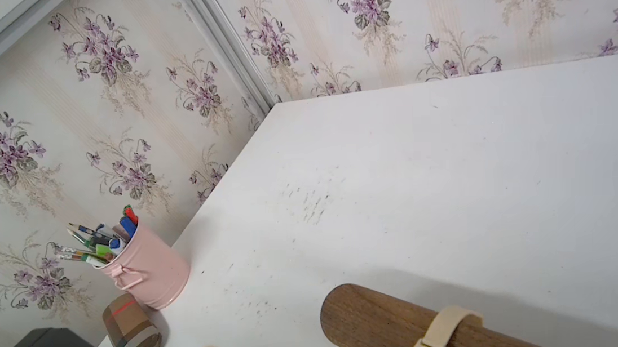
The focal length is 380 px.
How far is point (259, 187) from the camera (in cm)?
67.0
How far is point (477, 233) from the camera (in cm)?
38.5
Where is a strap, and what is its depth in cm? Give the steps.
Position in the image: (443, 327)
Opposite edges: (422, 343), (470, 311)
Span in the image = √((470 - 422)² + (343 - 311)²) = 58 px
Real span ≈ 3.9 cm
Depth = focal length · real span / span in the image = 380 · 3.9 / 58 = 25.6 cm
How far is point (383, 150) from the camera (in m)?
0.54
